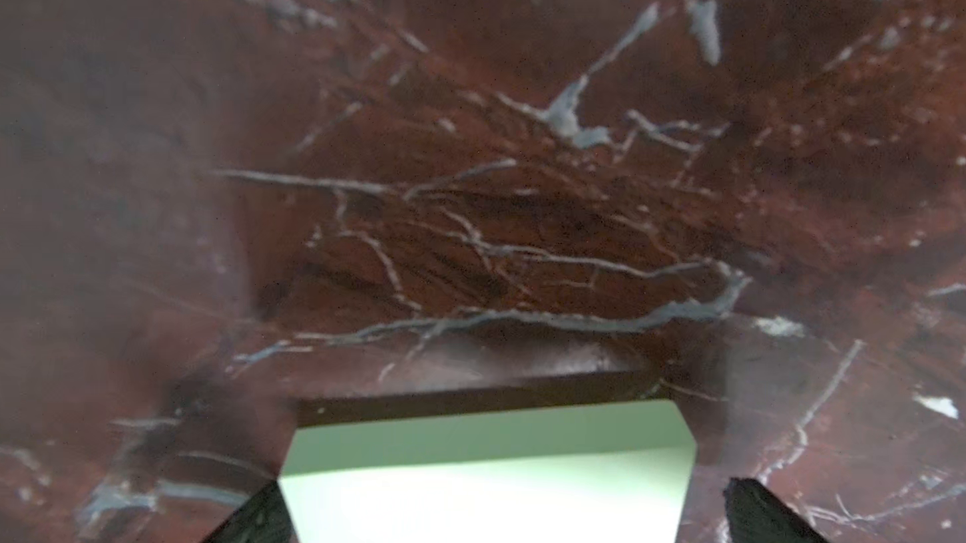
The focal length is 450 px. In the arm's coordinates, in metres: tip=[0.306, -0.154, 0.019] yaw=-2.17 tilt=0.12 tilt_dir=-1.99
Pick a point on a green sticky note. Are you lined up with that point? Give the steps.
Green sticky note: pixel (486, 528)
Where the gripper would land: (509, 499)
Offset right in the image ~ -0.005 m
Offset up in the image ~ 0.002 m
Image right, in the arm's axes = (cos(yaw), sin(yaw)) = (cos(-2.17), sin(-2.17)) = (-0.564, -0.826)
Image up, in the arm's axes = (-sin(yaw), cos(yaw)) = (0.826, -0.564)
Move = offset right * image right + offset up * image up = -0.005 * (-0.564, -0.826) + 0.002 * (0.826, -0.564) = (0.004, 0.003) m
New position = tip + move = (0.306, -0.154) + (0.004, 0.003) = (0.310, -0.151) m
Length of the move = sqrt(0.004**2 + 0.003**2) = 0.005 m
Lined up (within 0.02 m)? 0.005 < 0.02, so yes
